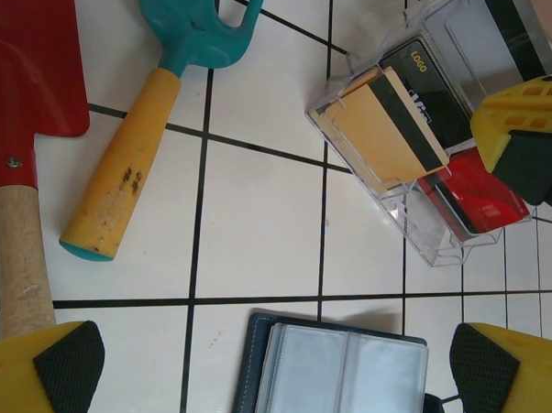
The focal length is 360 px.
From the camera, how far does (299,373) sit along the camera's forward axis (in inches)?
9.22

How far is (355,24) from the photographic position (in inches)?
12.28

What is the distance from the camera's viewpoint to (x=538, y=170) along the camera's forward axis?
0.215 meters

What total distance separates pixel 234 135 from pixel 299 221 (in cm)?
7.6

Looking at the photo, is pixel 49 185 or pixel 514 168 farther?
pixel 514 168

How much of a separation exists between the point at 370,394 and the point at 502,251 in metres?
0.280

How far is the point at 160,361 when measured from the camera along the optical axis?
19.6 cm

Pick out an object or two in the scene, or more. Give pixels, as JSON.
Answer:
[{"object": "clear plastic compartment box", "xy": [416, 224]}]

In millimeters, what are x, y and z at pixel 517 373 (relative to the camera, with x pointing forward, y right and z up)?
(70, 47, -32)

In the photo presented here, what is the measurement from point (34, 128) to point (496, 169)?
0.261 meters

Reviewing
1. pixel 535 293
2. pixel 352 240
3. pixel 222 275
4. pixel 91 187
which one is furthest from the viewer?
pixel 535 293

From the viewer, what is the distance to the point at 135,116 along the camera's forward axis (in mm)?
178

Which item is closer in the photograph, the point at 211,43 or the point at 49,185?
the point at 49,185

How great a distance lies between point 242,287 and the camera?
22.9 centimetres

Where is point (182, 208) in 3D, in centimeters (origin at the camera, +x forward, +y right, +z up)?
(21.0, -5.4, -0.1)

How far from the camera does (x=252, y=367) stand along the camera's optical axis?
22.4 cm

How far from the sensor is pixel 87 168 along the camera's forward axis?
0.182 m

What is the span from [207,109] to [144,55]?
4.6cm
